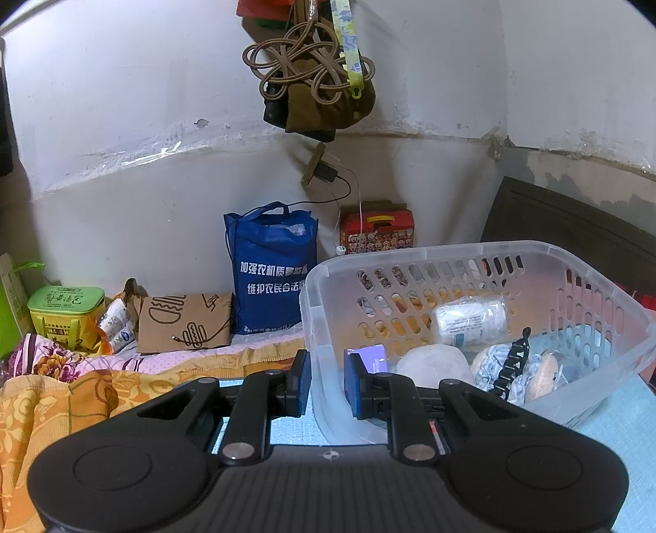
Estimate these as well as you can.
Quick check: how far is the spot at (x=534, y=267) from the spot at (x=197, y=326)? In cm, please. approximately 83.8 centimetres
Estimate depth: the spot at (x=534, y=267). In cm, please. approximately 27.9 centimetres
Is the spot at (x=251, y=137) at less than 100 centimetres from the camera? yes
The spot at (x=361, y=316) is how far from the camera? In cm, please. approximately 27.2 centimetres
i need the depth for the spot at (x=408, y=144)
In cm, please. approximately 92.1 centimetres
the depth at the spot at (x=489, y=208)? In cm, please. approximately 115.1 centimetres
